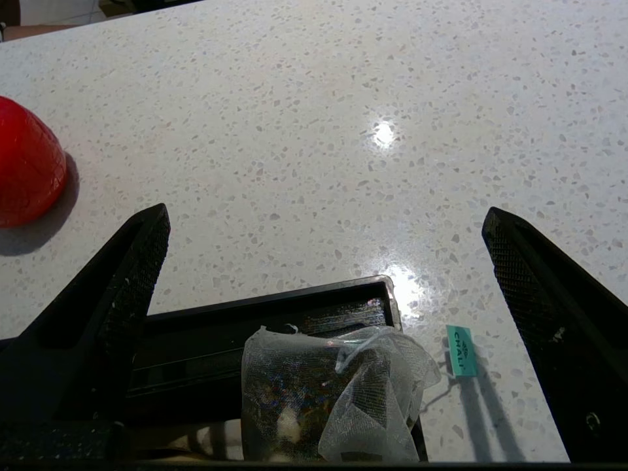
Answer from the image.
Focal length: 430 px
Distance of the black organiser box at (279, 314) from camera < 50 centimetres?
Yes
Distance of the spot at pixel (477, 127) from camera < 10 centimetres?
No
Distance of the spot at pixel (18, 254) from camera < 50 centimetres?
Yes
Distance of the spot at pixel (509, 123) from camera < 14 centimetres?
No
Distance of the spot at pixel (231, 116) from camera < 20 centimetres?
No
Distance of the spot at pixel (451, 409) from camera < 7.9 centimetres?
No
